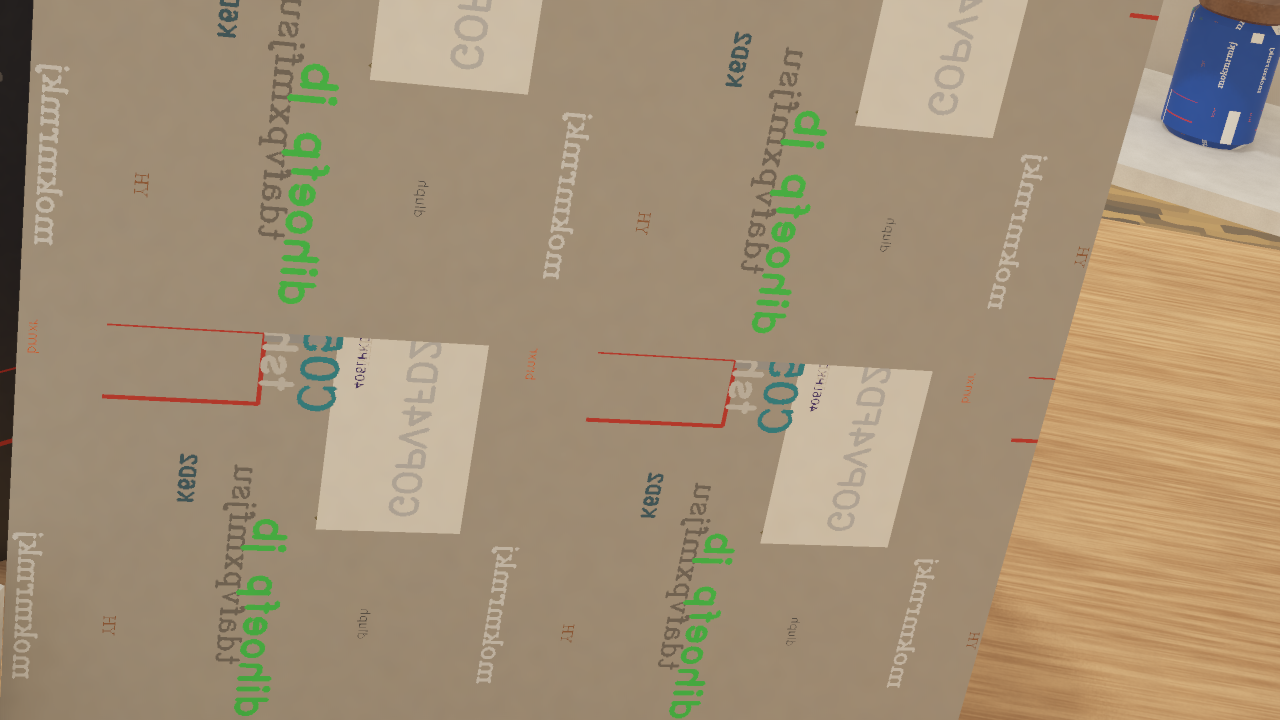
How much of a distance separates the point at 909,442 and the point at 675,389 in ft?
0.128

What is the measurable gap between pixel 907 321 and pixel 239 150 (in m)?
0.100

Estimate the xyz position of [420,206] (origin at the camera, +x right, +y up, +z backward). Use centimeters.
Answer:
(-2.9, 2.1, -27.0)

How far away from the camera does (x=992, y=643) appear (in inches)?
17.75

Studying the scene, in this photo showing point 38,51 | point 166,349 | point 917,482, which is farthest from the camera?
point 917,482

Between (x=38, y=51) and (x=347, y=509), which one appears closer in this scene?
(x=38, y=51)

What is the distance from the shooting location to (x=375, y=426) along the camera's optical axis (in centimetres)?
28.3

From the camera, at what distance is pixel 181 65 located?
0.833ft

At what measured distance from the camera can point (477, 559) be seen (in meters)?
0.296

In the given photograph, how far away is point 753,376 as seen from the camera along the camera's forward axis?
293 mm

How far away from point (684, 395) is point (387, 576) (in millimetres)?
51

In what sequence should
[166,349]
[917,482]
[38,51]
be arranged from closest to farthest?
[38,51], [166,349], [917,482]

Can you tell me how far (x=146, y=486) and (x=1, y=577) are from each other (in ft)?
0.474

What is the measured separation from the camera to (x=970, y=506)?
0.313 m

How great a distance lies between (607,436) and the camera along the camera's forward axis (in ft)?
0.958

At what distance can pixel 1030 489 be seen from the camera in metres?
0.525

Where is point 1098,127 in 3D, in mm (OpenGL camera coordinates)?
(66, 33, -288)

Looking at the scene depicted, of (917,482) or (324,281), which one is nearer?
(324,281)

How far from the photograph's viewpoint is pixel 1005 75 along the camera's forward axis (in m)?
0.281

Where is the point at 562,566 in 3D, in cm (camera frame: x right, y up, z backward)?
(-1.2, -3.1, -30.0)

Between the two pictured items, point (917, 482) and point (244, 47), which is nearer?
point (244, 47)

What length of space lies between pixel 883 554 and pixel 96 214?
0.130 meters

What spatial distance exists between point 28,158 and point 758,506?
0.117 meters
